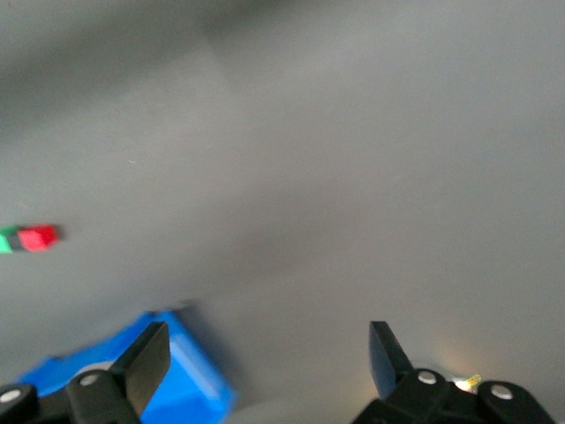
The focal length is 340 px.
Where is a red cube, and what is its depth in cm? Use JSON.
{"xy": [38, 237], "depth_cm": 62.0}
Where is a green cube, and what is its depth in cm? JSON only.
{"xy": [3, 239], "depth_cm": 63.2}
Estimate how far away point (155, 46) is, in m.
0.52
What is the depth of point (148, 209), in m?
0.62
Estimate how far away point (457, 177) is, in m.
0.57
